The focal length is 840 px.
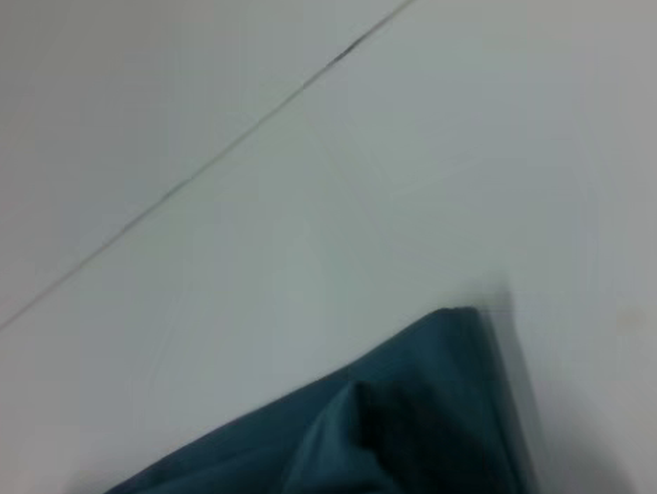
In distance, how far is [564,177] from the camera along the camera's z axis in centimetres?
24.5

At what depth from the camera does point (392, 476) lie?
21.9 centimetres

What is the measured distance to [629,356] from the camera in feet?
0.703

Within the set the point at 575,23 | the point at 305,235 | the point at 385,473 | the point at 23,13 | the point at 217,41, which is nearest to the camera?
the point at 385,473

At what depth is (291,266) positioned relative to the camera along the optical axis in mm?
315

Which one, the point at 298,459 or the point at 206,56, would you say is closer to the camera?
the point at 298,459

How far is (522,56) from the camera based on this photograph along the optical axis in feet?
0.887

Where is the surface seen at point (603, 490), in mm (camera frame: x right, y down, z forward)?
(67, 60, 208)

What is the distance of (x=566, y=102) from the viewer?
253 millimetres

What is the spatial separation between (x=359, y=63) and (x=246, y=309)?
0.103 meters

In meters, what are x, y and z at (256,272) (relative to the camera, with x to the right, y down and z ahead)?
(-0.028, 0.010, 0.329)

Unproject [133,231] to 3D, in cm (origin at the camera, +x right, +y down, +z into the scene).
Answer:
(-9.4, -0.7, 40.6)

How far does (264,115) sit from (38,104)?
236 millimetres

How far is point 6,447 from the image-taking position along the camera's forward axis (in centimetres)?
42.9

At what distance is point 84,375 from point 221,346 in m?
0.103

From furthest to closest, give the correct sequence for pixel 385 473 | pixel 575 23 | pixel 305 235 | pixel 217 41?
pixel 217 41 > pixel 305 235 > pixel 575 23 > pixel 385 473

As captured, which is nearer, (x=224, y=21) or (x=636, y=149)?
(x=636, y=149)

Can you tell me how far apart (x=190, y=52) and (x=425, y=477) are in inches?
10.39

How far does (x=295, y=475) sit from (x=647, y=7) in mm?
163

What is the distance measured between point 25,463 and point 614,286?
306 mm

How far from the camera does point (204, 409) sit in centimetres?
32.5

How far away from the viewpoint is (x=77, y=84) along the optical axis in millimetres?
501

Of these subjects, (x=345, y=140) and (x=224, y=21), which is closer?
(x=345, y=140)
